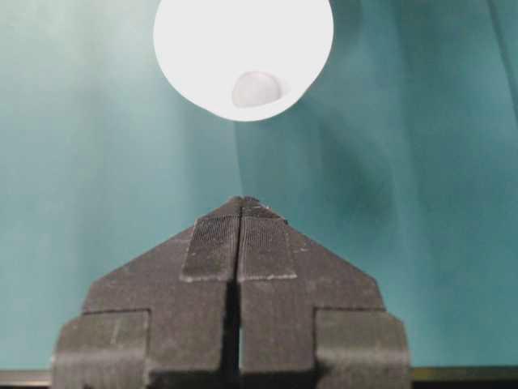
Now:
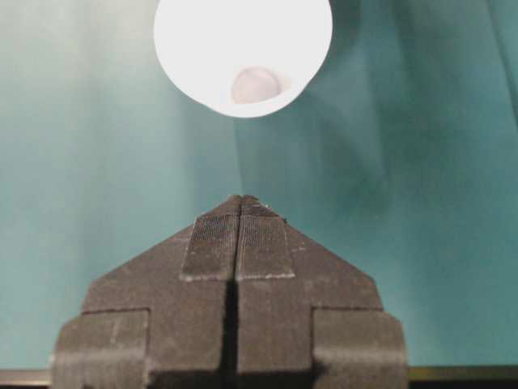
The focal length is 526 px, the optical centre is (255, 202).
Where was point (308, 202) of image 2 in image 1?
[309, 204]
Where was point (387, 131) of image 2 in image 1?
[388, 134]
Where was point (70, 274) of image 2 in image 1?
[71, 277]
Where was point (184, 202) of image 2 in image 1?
[185, 204]
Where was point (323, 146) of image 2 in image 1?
[323, 148]
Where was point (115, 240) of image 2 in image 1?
[115, 243]
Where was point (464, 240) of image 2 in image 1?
[464, 243]
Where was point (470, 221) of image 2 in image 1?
[471, 224]
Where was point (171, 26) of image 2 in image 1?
[172, 29]
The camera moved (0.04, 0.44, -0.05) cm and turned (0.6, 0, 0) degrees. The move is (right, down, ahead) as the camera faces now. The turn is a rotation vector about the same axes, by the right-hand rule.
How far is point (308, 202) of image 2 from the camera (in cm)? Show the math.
Same point in image 1: (309, 204)
Lens distortion: small
With the camera's turn undone = (309, 204) rotated by (-0.6, 0, 0) degrees = (309, 210)
Disparity in y = 210 − 202 = 8 px, too small to triangulate
Estimated depth ≈ 28.8 cm
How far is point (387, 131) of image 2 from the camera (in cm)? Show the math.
Same point in image 1: (388, 134)
Lens distortion: small
With the camera's turn undone = (388, 134) rotated by (-0.6, 0, 0) degrees = (388, 140)
Disparity in y = 140 − 131 = 9 px, too small to triangulate
Estimated depth ≈ 29.3 cm
